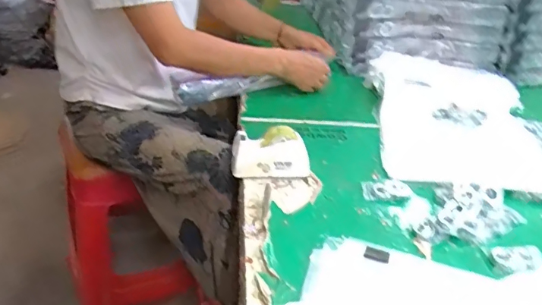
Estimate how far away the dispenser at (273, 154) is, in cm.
75.3
